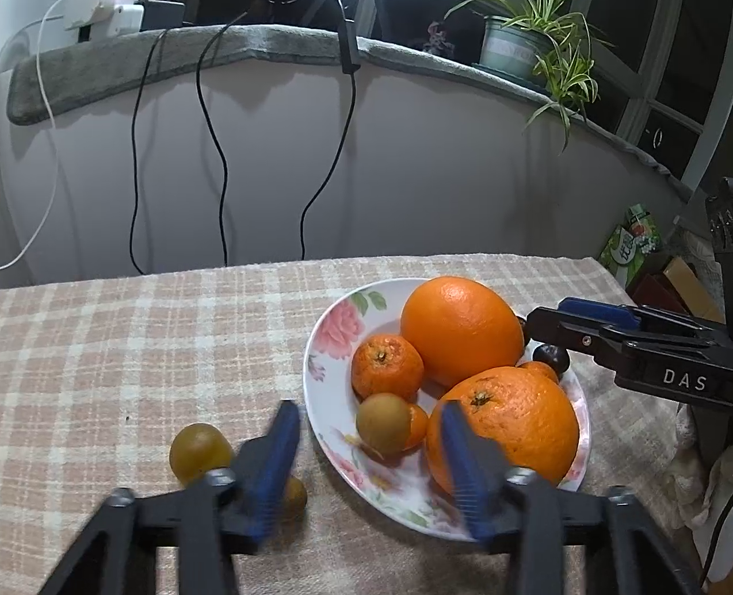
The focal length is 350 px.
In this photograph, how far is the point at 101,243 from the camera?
378 mm

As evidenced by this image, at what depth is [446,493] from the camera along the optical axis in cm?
15.2

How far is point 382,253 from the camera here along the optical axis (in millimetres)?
563

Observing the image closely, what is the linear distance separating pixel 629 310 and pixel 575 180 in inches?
20.65

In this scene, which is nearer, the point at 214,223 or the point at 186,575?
the point at 186,575

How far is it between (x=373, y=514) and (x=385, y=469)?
0.087ft

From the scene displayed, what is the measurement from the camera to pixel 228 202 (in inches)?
16.65

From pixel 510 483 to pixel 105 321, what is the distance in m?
0.26

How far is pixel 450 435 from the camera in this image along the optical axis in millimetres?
100

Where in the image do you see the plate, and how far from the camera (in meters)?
(320, 350), 0.188 meters

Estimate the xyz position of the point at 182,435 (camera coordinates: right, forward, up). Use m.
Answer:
(-0.085, 0.137, -0.062)

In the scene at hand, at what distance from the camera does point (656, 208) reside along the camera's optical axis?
2.408ft

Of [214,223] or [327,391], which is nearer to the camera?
[327,391]

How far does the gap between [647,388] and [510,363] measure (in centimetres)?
8.3

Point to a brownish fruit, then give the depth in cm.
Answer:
(382, 423), 14.8 cm

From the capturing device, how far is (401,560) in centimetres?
13.3

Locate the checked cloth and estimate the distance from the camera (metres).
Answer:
(90, 338), 0.187 metres

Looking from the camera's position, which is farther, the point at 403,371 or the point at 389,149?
the point at 389,149

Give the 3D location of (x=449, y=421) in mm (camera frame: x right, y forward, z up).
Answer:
(27, 106, -39)

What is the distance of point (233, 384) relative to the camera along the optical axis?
19.5 centimetres
